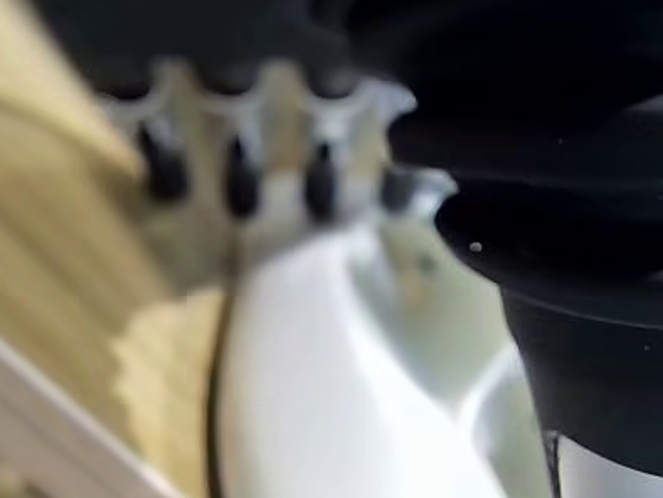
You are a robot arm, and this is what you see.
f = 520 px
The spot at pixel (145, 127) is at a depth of 12.3 cm.
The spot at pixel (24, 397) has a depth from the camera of 10.9 cm.
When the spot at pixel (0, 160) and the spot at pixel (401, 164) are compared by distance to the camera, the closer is the spot at pixel (401, 164).
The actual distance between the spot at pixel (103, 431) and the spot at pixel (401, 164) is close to 9.1 cm.
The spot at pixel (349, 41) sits 7.6 cm from the camera.
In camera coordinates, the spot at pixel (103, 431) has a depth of 11.7 cm.
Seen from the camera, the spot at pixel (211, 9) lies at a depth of 8.1 cm.
